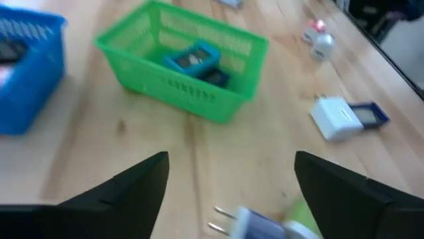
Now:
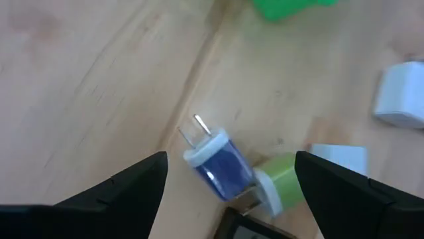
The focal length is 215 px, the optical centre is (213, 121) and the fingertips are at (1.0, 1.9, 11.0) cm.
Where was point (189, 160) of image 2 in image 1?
out of view
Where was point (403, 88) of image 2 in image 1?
[327, 115]
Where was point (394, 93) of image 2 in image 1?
[325, 120]
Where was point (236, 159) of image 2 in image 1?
[265, 222]
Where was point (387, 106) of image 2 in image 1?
[329, 130]
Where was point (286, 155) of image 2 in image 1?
[295, 202]
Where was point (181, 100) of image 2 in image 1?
[198, 203]
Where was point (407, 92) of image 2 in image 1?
[330, 116]
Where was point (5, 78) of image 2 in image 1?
out of view
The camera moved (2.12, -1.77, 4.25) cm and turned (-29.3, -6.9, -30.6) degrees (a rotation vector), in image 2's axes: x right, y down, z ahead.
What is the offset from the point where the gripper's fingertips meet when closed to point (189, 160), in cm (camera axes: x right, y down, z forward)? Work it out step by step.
Same point in image 1: out of view, so can't triangulate
Depth ≈ 11.8 cm
Right of the camera = (x − centre x) × depth ÷ focal length = (189 − 213) × 11.8 ÷ 215 = -1.3 cm
Down from the camera = (y − centre y) × depth ÷ focal length = (160 − 121) × 11.8 ÷ 215 = 2.1 cm
From the fingertips = (right, down, depth) − fingertips = (-1.3, 2.1, 11.8) − (1.0, 1.9, 11.0) = (-2.3, 0.2, 0.8) cm
Would closing now pinch that exact spot? maybe
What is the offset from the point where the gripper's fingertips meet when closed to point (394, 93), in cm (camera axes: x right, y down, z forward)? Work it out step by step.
Same point in image 1: (325, 120)
Lens distortion: small, but the shift is too small to rely on once the turn is undone
Depth ≈ 17.2 cm
Right of the camera = (x − centre x) × depth ÷ focal length = (394 − 213) × 17.2 ÷ 215 = 14.5 cm
Down from the camera = (y − centre y) × depth ÷ focal length = (93 − 121) × 17.2 ÷ 215 = -2.2 cm
From the fingertips = (right, down, depth) − fingertips = (14.5, -2.2, 17.2) − (1.0, 1.9, 11.0) = (13.5, -4.1, 6.2) cm
Would closing now pinch that exact spot? no
